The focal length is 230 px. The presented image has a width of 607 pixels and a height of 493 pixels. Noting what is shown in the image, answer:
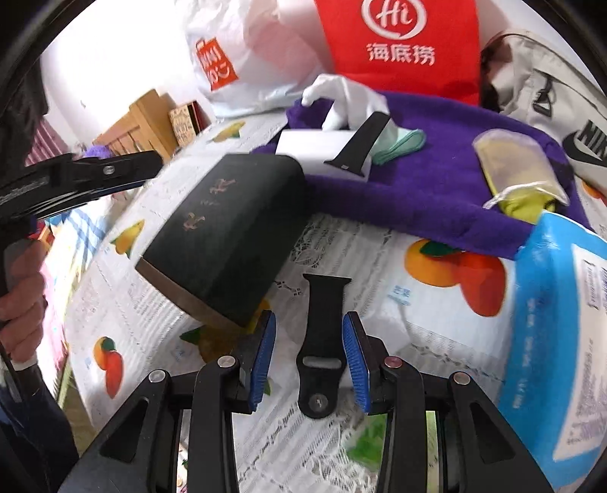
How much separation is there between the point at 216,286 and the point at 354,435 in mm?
116

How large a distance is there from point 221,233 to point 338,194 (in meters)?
0.088

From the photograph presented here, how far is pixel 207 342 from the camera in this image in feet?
0.515

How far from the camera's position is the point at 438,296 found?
136mm

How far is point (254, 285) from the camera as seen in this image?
0.147 meters

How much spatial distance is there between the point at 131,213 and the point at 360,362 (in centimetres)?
40.4

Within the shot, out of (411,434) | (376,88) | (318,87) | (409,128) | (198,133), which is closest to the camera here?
(411,434)

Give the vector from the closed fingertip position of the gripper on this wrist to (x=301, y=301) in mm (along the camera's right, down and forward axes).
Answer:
(-6, -6, 30)

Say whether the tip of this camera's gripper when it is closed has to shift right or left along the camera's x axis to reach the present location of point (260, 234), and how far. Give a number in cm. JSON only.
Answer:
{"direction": "left", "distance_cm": 3.0}

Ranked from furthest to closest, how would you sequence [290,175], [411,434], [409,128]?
[409,128] → [290,175] → [411,434]

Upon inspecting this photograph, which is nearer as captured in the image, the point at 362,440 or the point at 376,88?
the point at 362,440

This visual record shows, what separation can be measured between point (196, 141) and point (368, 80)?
33.3cm

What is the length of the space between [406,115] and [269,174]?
9.01 inches

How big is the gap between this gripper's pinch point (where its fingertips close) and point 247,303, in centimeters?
4.4

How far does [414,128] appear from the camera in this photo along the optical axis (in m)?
0.236

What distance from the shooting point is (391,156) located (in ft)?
0.666

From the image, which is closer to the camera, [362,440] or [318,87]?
[362,440]

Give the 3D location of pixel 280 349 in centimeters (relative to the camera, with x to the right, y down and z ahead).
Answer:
(-1.9, 6.0, 14.4)

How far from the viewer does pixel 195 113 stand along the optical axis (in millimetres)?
615

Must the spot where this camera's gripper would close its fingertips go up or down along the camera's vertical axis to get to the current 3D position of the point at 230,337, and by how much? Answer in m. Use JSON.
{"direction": "down", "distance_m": 0.021}

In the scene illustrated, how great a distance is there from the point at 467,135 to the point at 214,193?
289 millimetres

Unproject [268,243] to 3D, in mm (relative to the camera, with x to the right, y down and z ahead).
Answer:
(-25, -9, 148)

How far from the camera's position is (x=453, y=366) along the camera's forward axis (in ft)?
0.364

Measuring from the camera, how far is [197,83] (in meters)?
0.332

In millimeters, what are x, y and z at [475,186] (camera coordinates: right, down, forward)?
(156, -67, 170)

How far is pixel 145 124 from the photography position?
0.614 metres

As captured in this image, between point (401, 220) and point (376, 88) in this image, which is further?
point (376, 88)
